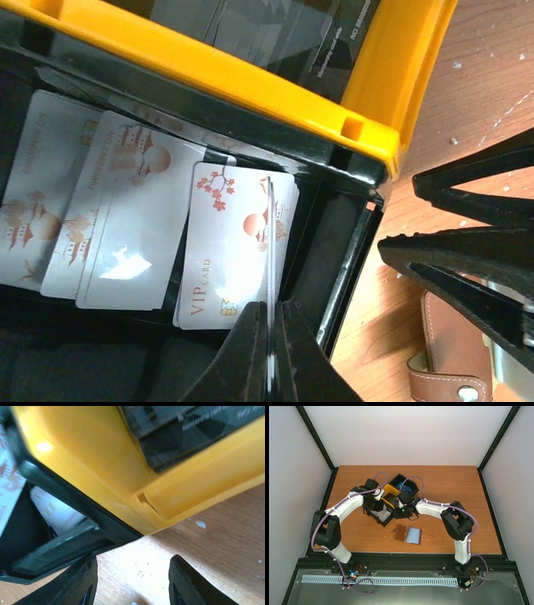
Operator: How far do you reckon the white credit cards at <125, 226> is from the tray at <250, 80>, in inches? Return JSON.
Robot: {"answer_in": 3.8}
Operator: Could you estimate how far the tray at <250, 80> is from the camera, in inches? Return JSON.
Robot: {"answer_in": 3.6}
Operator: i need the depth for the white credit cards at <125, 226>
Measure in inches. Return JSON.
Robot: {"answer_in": 6.0}
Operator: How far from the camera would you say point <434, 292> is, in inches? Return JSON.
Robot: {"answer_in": 5.8}
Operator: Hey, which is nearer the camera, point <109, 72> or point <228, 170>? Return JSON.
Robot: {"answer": "point <109, 72>"}
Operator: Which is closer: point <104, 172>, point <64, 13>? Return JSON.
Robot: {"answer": "point <64, 13>"}
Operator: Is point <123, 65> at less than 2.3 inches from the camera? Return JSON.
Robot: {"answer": false}
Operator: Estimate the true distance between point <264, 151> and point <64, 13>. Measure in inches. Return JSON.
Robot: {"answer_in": 2.4}
